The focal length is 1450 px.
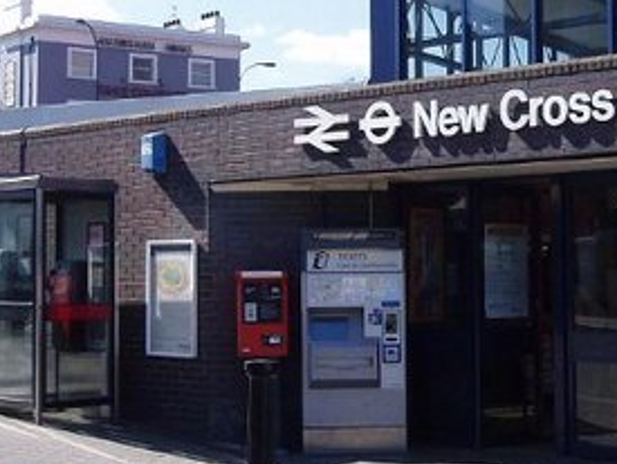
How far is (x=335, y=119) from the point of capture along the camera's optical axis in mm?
13302

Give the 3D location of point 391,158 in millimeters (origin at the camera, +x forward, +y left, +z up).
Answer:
(12934, -737, 659)

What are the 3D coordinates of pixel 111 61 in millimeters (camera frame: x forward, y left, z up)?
(60020, 8013, 6971)

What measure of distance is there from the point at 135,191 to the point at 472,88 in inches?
179

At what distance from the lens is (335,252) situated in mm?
13602

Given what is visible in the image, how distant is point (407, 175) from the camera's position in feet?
43.5

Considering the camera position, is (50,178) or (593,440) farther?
(50,178)

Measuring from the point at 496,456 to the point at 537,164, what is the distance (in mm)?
2737

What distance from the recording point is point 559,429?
1280 cm

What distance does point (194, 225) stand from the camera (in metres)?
14.7

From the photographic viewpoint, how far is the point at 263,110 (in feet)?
45.8

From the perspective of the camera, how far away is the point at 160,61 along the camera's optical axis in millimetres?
61319

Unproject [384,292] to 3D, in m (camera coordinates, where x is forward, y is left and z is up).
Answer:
(13.60, -0.71, -0.56)

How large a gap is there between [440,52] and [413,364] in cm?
354

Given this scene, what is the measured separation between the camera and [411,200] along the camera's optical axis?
1407 centimetres

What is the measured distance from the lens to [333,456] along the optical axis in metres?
13.4

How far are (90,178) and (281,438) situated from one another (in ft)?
12.6

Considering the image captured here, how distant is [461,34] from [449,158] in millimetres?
3256

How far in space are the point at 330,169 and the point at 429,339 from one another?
195cm

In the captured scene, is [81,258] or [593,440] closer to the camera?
[593,440]

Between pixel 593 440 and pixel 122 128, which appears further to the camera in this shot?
pixel 122 128
